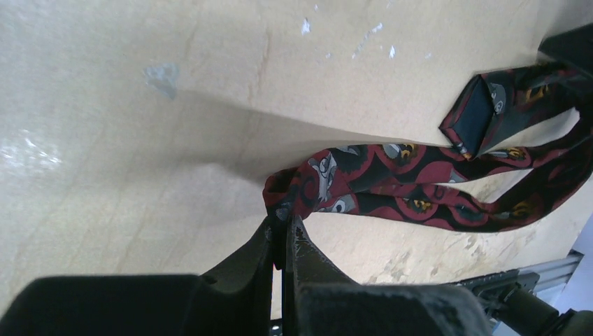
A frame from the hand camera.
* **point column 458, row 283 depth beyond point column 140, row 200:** 236mm
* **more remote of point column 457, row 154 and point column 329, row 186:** point column 457, row 154
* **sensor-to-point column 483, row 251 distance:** 407mm
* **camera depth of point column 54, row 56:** 128mm
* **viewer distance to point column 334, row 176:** 204mm
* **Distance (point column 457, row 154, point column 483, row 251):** 202mm
